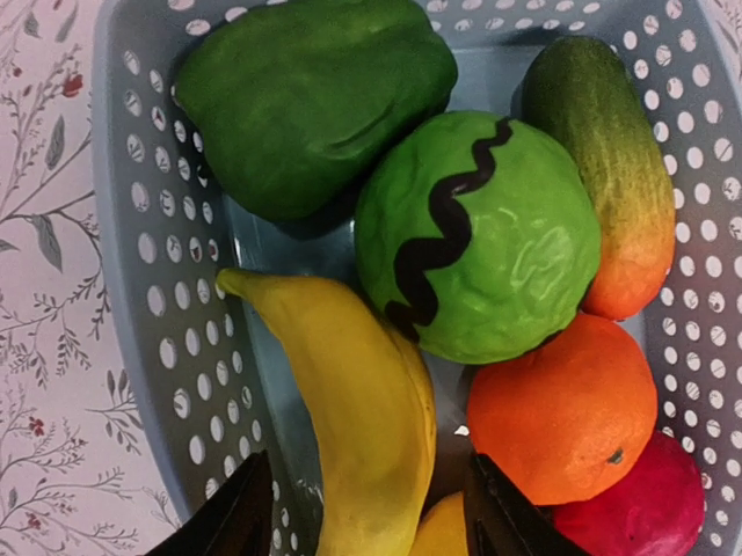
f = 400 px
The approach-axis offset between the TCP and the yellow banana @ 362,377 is 2 cm.
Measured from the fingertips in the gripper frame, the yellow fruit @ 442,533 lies 3 cm right, 7 cm down and 1 cm forward.
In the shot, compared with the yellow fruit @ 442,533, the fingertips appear higher.
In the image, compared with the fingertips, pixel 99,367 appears higher.
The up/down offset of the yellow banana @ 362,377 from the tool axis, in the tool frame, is 2 cm up.
